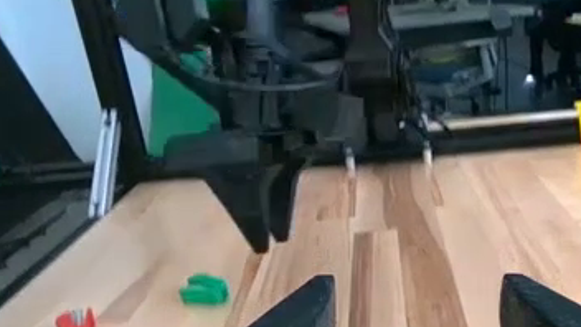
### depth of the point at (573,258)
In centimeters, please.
Approximately 42.6 centimeters

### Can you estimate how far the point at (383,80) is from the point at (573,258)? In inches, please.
Approximately 13.7 inches

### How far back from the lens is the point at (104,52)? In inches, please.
Approximately 28.3 inches

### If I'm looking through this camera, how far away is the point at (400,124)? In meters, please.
Approximately 0.749 meters

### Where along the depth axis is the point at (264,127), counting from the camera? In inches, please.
Approximately 15.4 inches

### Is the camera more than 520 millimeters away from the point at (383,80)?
Yes

